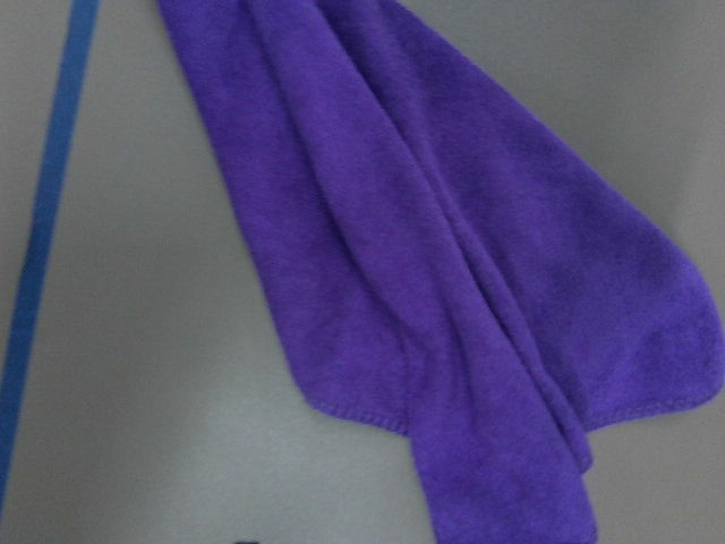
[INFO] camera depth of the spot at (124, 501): 219 millimetres
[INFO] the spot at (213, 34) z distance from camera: 191 millimetres
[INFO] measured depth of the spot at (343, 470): 220 millimetres
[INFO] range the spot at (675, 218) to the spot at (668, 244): 17 millimetres
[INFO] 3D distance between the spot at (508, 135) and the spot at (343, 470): 151 millimetres
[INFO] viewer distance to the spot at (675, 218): 209 millimetres
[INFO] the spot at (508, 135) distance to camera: 196 millimetres
